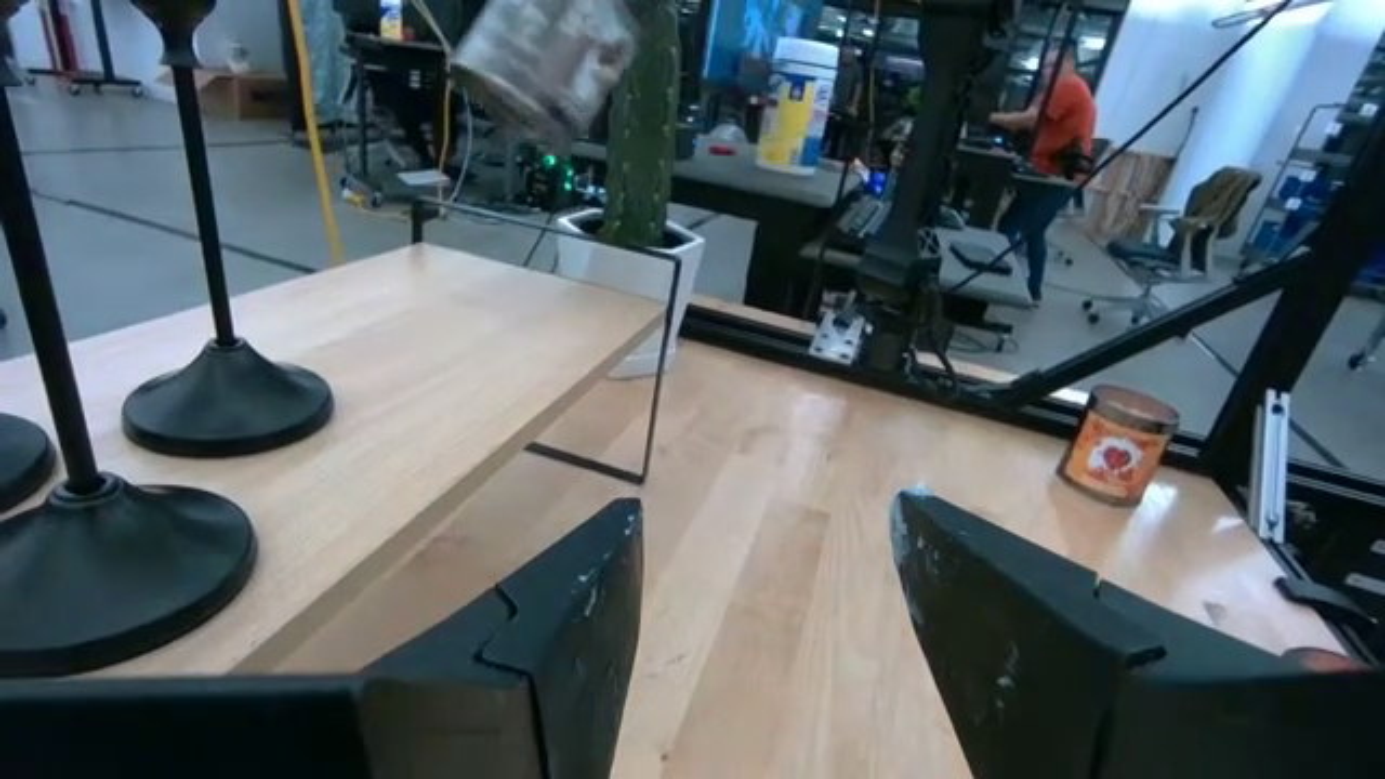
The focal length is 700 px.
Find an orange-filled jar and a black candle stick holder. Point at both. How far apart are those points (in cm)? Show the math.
Orange-filled jar: pixel (1109, 466), depth ≈ 63.6 cm
Black candle stick holder: pixel (232, 407), depth ≈ 25.5 cm
Difference in the image plane ≈ 55.0 cm
Depth difference = 63.6 - 25.5 = 38.1 cm
Straight-line distance = √(difference in the image plane² + depth difference²) = √(55.0² + 38.1²) = 66.9 cm
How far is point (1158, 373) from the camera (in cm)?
361.4
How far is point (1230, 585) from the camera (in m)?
0.555
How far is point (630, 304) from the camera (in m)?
0.472
